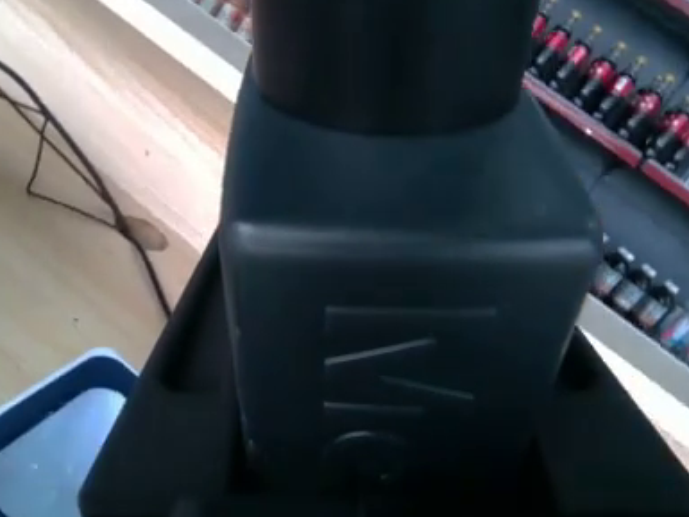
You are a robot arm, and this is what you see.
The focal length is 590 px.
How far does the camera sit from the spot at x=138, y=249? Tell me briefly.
The camera is separated from the spot at x=138, y=249 by 48.0 cm.
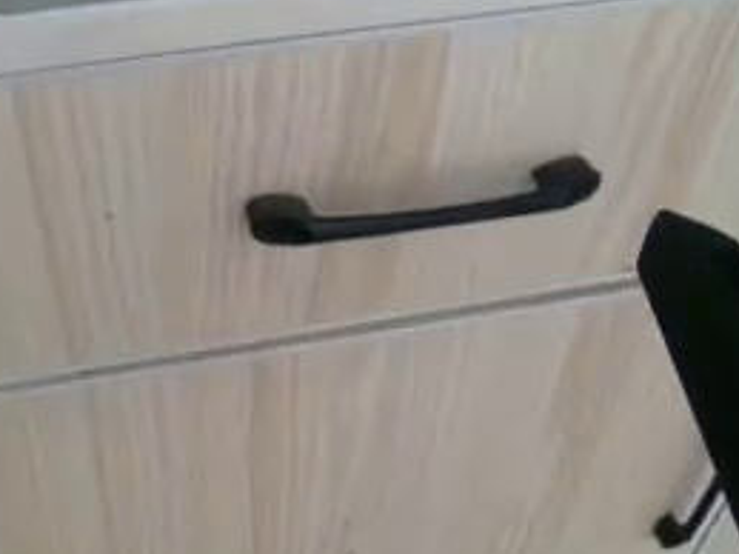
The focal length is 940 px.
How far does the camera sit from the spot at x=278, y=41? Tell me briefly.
The camera is separated from the spot at x=278, y=41 by 28.9 cm.
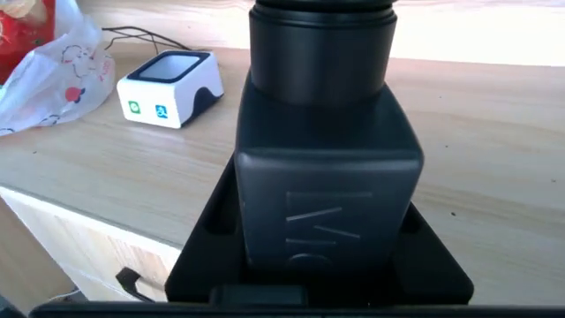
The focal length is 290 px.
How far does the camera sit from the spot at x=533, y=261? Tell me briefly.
The camera is separated from the spot at x=533, y=261 by 19.3 cm.
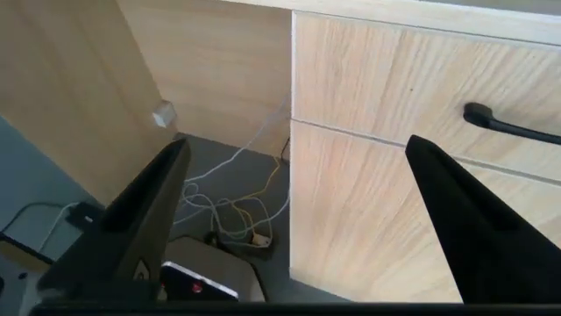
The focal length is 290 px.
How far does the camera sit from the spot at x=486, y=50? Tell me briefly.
The camera is separated from the spot at x=486, y=50 by 21.3 cm.
